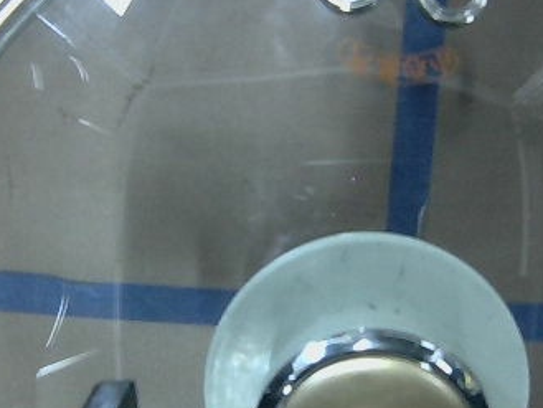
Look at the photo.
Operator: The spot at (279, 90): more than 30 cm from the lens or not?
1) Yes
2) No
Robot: 2
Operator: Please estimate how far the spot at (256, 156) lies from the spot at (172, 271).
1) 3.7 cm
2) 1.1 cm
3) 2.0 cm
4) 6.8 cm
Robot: 1
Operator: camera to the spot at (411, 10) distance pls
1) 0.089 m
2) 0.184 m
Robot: 2
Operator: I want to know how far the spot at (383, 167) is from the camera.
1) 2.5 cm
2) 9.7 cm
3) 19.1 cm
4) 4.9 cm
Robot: 3
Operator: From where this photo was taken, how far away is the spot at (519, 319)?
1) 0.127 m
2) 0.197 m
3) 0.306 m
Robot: 2
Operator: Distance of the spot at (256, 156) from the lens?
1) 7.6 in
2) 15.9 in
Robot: 1
